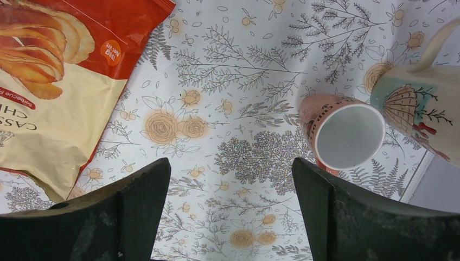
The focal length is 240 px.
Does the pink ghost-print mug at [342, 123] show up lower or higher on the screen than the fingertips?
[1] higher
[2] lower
[1]
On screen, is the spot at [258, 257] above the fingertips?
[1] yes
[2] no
[2]
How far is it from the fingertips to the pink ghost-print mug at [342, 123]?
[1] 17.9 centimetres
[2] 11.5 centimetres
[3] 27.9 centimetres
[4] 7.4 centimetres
[1]
